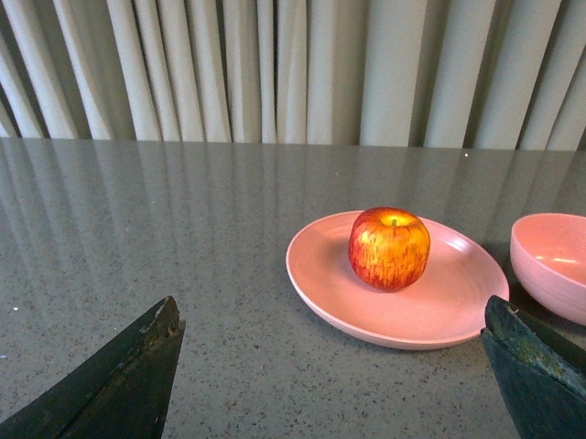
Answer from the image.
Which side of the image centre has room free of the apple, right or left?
Left.
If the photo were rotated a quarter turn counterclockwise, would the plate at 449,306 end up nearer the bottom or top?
Top.
